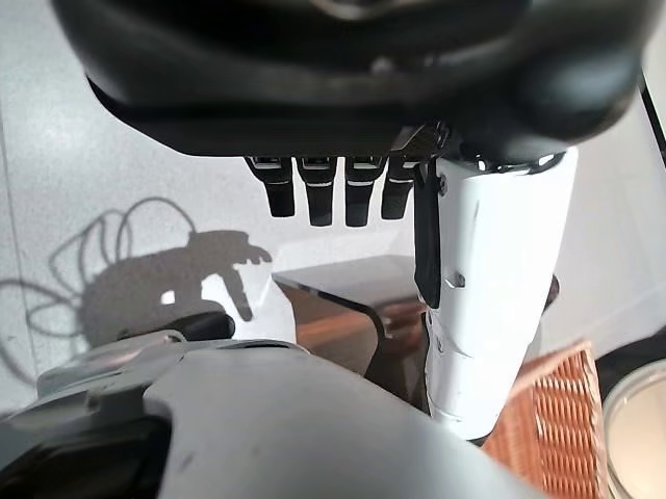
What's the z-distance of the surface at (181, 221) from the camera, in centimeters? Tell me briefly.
Somewhere near 63.4 cm.

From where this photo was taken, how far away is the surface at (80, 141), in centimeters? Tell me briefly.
Around 57.7 cm.

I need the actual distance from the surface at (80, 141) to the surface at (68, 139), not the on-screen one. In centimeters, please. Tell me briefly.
It comes to 1.8 cm.

